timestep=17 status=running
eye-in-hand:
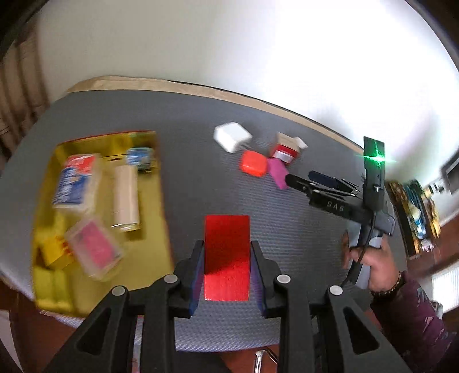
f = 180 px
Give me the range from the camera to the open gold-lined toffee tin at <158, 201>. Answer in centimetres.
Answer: 23.0 cm.
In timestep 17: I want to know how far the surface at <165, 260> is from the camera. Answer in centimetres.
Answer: 19.5 cm.
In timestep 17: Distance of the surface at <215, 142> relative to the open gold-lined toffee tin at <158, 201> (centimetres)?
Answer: 15.2 cm.
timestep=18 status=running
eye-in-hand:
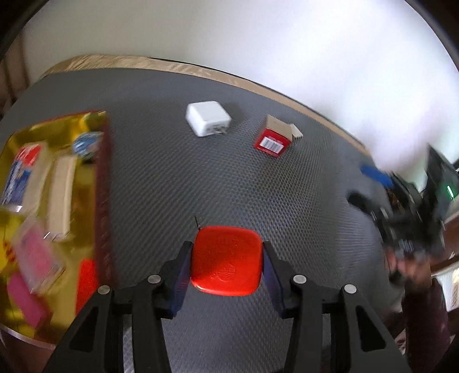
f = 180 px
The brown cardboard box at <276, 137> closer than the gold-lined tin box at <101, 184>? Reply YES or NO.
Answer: NO.
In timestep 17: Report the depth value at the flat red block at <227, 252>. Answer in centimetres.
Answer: 11.2 cm.
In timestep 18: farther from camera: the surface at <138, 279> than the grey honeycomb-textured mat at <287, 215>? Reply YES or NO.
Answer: NO.
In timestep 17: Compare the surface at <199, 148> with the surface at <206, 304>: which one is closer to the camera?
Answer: The surface at <206, 304>.
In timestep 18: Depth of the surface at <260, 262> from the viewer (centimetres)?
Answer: 10.5 cm.
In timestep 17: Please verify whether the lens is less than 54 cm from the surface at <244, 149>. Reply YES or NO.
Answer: YES.
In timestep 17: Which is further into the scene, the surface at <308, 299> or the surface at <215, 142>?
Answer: The surface at <215, 142>.
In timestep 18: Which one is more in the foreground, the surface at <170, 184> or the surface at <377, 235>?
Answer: The surface at <170, 184>.
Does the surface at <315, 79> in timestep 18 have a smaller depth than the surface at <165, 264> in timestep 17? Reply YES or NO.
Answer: NO.
